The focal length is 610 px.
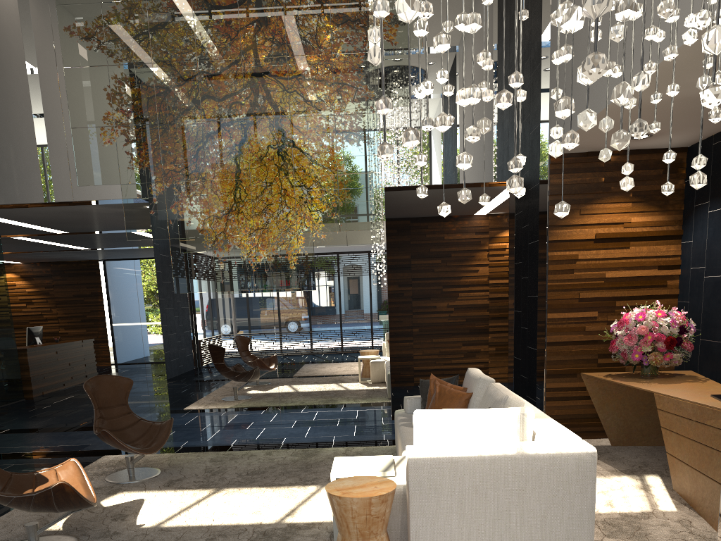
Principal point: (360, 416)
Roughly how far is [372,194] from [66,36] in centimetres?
340

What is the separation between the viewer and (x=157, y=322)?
16581mm

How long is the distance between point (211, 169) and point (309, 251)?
150 cm

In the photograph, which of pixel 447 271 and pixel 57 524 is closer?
pixel 57 524

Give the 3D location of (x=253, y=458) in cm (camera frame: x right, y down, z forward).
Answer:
(-107, 42, 605)

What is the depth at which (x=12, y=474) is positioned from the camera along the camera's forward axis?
3.99 meters

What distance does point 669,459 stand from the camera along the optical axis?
15.0ft

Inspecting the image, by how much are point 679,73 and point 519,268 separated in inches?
133

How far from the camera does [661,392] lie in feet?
15.1

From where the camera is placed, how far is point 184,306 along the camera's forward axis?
7.45m

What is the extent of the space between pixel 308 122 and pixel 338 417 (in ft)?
11.1

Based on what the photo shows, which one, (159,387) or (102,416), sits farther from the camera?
(159,387)

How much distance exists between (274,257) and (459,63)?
3102mm

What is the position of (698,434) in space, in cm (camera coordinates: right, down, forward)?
(230, 12, 414)

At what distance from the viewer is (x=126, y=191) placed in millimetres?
6324

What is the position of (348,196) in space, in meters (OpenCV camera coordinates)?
(-0.12, -2.28, 6.29)

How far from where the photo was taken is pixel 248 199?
6316 millimetres

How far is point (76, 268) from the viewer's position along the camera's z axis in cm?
1602

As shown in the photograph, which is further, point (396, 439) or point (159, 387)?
point (159, 387)

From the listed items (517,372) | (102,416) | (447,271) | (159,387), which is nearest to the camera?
(102,416)

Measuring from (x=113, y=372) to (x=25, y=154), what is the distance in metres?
8.01

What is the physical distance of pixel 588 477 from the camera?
3.31 metres

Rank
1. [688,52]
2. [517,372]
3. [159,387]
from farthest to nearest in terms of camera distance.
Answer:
[159,387] → [517,372] → [688,52]
